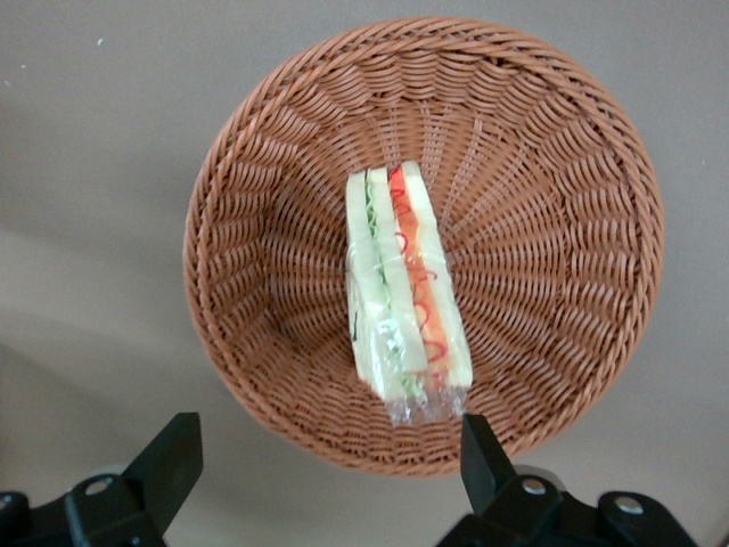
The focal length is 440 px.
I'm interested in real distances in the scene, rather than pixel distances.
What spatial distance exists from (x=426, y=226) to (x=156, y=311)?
22.6 centimetres

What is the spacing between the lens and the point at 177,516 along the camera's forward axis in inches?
15.85

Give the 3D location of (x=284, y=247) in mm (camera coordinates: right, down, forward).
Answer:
(-59, -22, 313)

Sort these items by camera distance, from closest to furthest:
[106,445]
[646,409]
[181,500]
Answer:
[181,500] → [646,409] → [106,445]

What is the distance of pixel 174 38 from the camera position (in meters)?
0.287

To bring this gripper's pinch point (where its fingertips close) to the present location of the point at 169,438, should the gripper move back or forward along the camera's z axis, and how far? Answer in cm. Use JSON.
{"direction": "back", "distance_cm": 3.6}

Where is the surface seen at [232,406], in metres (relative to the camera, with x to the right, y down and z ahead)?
(-0.112, 0.105, 0.367)

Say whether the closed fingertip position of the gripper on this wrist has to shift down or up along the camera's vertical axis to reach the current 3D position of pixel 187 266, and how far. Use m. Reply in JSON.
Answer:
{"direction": "up", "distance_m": 0.061}

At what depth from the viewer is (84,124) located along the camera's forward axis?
0.305 meters

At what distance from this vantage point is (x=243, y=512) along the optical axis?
398 millimetres

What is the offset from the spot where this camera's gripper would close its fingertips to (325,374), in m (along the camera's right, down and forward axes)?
(-0.021, 0.021, 0.177)

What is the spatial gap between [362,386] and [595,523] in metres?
0.253

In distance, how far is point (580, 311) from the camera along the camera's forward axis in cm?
30.6

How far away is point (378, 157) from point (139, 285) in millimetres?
207

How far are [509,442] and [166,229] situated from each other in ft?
0.954

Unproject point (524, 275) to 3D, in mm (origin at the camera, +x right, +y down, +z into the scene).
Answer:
(111, -3, 313)

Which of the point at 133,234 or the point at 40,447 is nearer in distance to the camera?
the point at 133,234

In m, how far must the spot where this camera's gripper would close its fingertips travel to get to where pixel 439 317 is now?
0.082

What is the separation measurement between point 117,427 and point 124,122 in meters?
0.251

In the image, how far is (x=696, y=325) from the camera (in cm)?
33.3

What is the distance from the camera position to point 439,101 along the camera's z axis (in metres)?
0.284

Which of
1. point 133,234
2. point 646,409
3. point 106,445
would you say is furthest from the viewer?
point 106,445

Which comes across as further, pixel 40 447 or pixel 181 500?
pixel 40 447

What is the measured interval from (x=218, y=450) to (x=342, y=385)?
0.133 m

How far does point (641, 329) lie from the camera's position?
0.918 feet

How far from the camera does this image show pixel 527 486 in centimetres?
10.4
